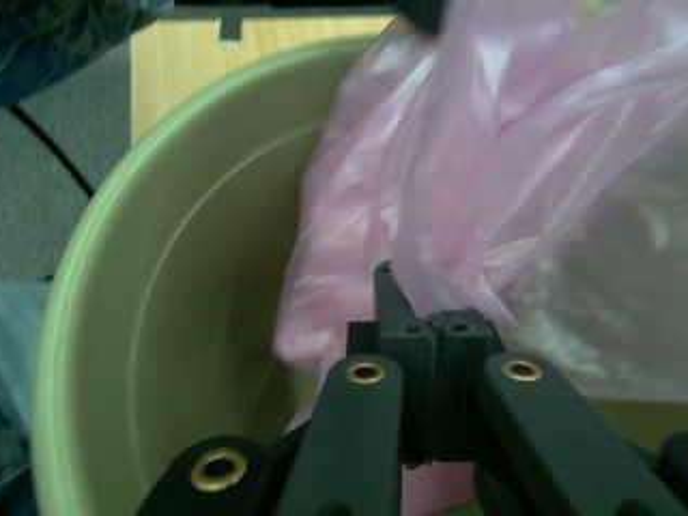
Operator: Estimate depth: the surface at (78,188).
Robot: 1113 mm
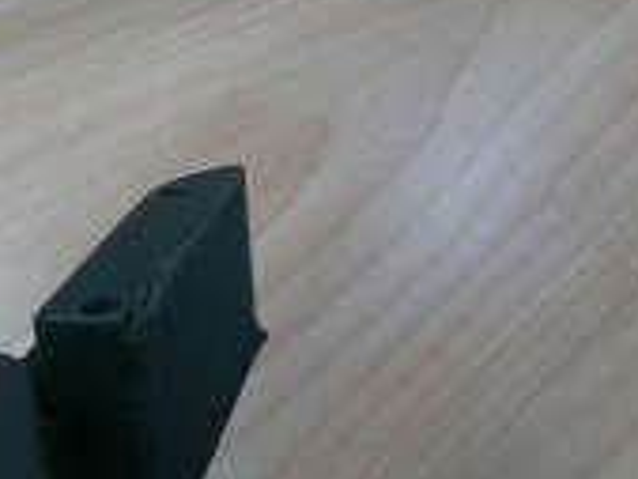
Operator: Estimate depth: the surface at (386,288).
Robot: 167 mm
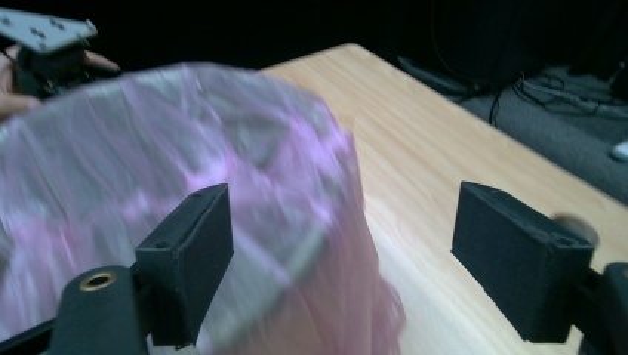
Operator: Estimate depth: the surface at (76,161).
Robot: 213 mm
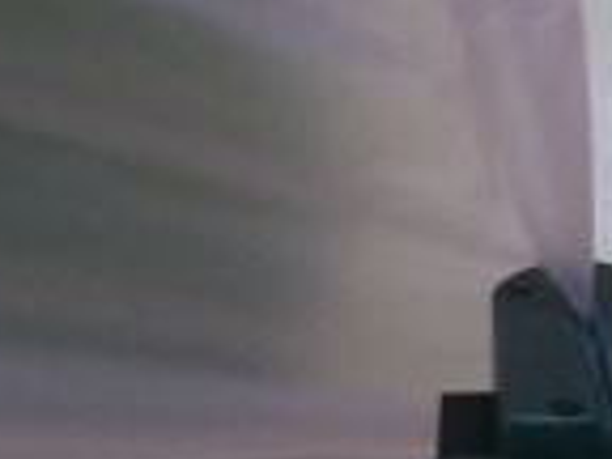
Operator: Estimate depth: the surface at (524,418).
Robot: 77 mm
